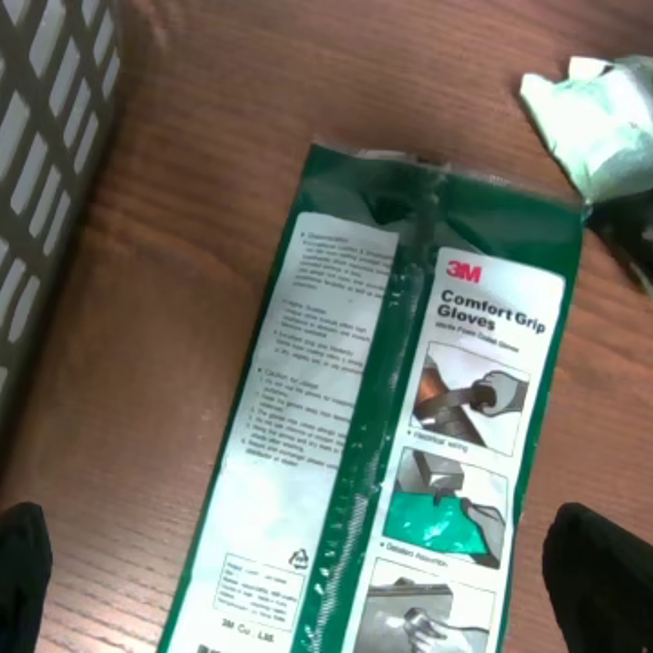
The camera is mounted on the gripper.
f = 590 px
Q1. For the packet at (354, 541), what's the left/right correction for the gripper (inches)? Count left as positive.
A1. -1.0

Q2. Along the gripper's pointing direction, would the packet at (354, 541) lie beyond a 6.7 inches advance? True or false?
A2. false

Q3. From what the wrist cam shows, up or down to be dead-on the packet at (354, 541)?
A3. down

